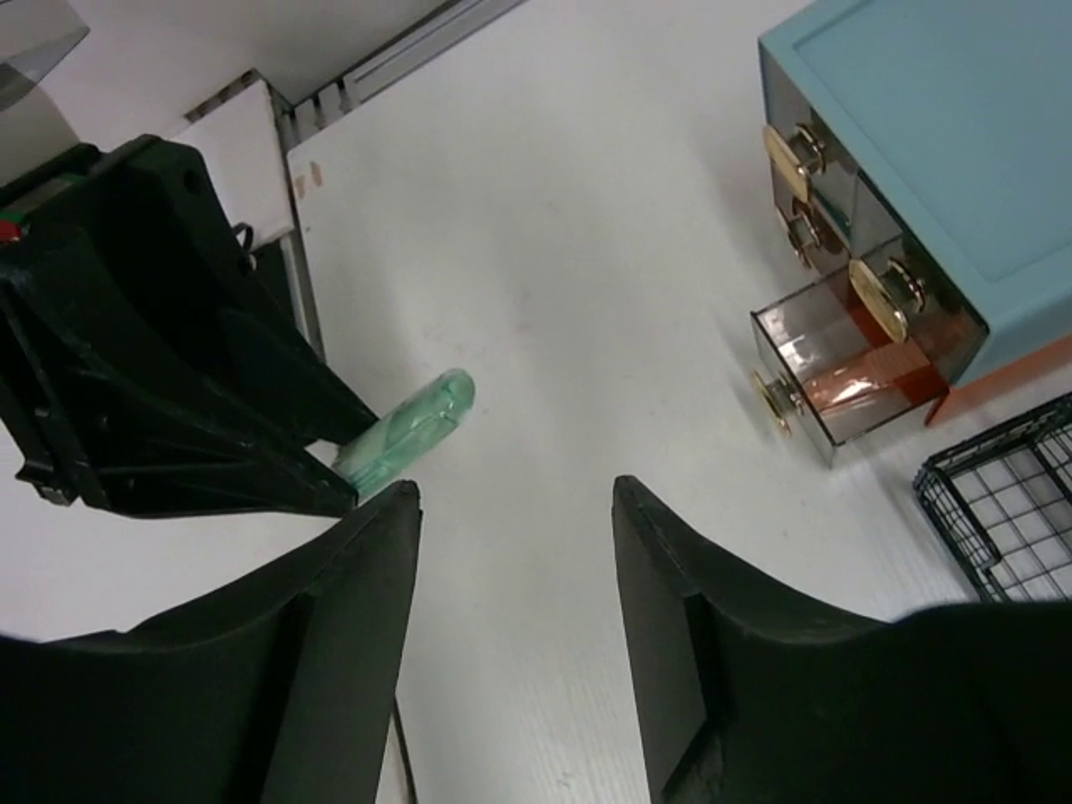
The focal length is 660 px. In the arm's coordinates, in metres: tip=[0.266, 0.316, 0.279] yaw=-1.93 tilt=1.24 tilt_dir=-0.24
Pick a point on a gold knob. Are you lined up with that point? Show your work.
Gold knob: pixel (798, 158)
Spot straight below the gripper: (687, 583)
Gap right in the picture ≈ 0.083 m
Gap up in the picture ≈ 0.169 m
Picture right, in the arm's axes = (cos(yaw), sin(yaw)) = (cos(-1.93), sin(-1.93)) = (-0.352, -0.936)
Picture up, in the arm's axes = (-sin(yaw), cos(yaw)) = (0.936, -0.352)
Move = gap right * picture right + gap up * picture up = 0.083 * (-0.352, -0.936) + 0.169 * (0.936, -0.352) = (0.129, -0.137) m
New position = tip + move = (0.266, 0.316) + (0.129, -0.137) = (0.395, 0.179) m
Length of the move = sqrt(0.129^2 + (-0.137)^2) = 0.188 m
Lined up (within 0.02 m)? 0.188 >= 0.02, so no
